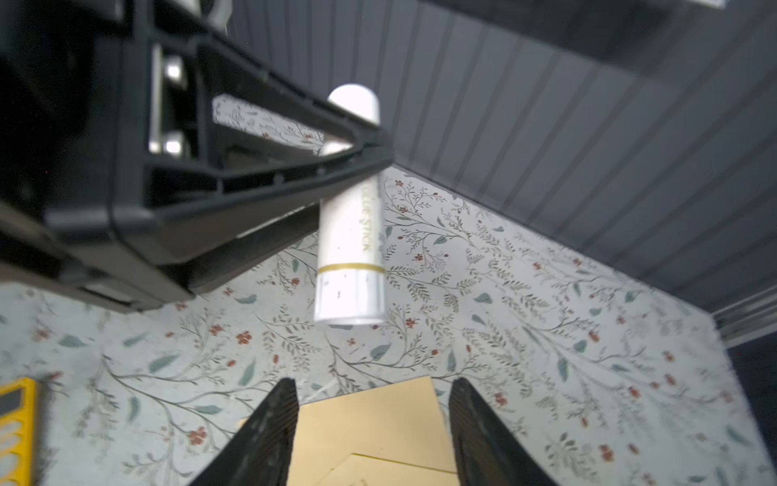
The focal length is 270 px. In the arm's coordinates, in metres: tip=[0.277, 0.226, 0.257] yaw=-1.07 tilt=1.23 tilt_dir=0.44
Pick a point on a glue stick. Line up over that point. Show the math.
Glue stick: at (352, 274)
Going straight down, the gripper lands at: (331, 472)
Gap right in the image ~ -0.011 m (measured parallel to the ground, though from here the point appears right of the landing spot)
Gap up in the image ~ 0.024 m
Image right, in the arm's axes = (cos(yaw), sin(yaw)) = (cos(-1.07), sin(-1.07)) = (0.480, -0.877)
Image up, in the arm's axes = (-sin(yaw), cos(yaw)) = (0.877, 0.480)
Move = gap right * image right + gap up * image up = -0.011 * (0.480, -0.877) + 0.024 * (0.877, 0.480) = (0.016, 0.021) m
Target = tip + move = (0.277, 0.226) + (0.016, 0.021) = (0.293, 0.247) m
Length of the move = sqrt(0.016**2 + 0.021**2) = 0.026 m
Already lined up (within 0.02 m)? 0.026 >= 0.02, so no
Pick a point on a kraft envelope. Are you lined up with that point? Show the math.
Kraft envelope: at (384, 422)
Going straight down, the gripper lands at: (331, 472)
Gap right in the image ~ 0.055 m
Gap up in the image ~ 0.040 m
Image right, in the arm's axes = (cos(yaw), sin(yaw)) = (cos(-1.07), sin(-1.07)) = (0.480, -0.877)
Image up, in the arm's axes = (-sin(yaw), cos(yaw)) = (0.877, 0.480)
Move = gap right * image right + gap up * image up = 0.055 * (0.480, -0.877) + 0.040 * (0.877, 0.480) = (0.061, -0.029) m
Target = tip + move = (0.277, 0.226) + (0.061, -0.029) = (0.338, 0.197) m
Length of the move = sqrt(0.061**2 + (-0.029)**2) = 0.068 m
Lined up (within 0.02 m)? 0.068 >= 0.02, so no
